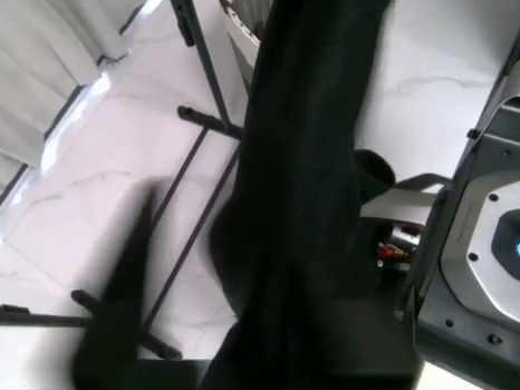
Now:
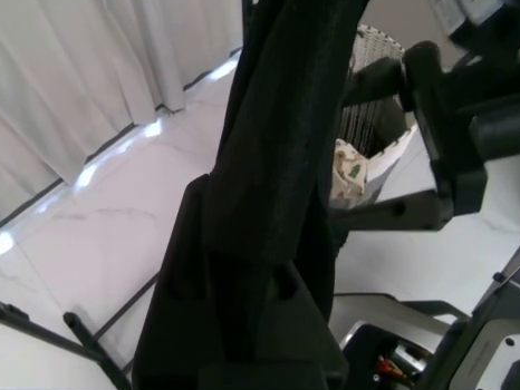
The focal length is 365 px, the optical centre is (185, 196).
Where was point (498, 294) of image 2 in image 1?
[475, 152]
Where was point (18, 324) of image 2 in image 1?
[19, 321]
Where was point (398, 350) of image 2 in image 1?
[395, 232]
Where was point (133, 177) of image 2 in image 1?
[97, 141]
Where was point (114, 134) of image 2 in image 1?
[63, 102]
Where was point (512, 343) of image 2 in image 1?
[496, 198]
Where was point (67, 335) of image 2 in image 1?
[77, 314]
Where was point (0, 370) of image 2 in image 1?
[29, 361]
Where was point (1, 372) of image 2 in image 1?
[31, 363]
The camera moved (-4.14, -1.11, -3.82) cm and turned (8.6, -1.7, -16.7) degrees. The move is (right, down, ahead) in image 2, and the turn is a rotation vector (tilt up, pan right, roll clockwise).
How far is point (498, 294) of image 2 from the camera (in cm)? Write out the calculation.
In image 1: (475, 152)
Lens distortion: small
Corrected for the turn = (475, 152) rotated by (-8.6, 1.7, 16.7) degrees = (489, 296)
Parallax in x = 489 - 498 = -9 px, too small to triangulate
Depth: about 38.6 cm
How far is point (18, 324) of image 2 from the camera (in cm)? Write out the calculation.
In image 1: (19, 321)
Lens distortion: small
Corrected for the turn = (19, 321) rotated by (-8.6, 1.7, 16.7) degrees = (-15, 327)
Parallax in x = -15 - 18 = -33 px
Pixels from centre = -15 - 185 = -200 px
Depth = (focal length * move right - pixels from centre * move ahead) / parallax = (365 * (-4.14) - (-200) * (-3.82)) / (-33) = (-1511.1 - 764) / (-33) = -2275.1 / (-33) = 68.9 cm
